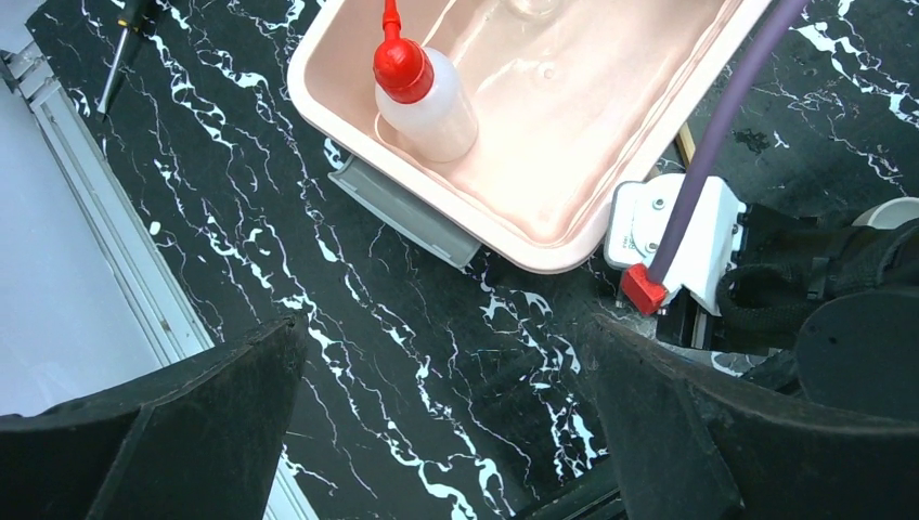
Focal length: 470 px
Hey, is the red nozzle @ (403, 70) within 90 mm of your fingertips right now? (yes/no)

no

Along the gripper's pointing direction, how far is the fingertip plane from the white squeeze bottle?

193 mm

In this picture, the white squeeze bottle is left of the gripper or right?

left

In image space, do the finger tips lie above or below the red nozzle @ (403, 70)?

below

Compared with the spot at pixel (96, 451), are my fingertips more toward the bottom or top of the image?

top

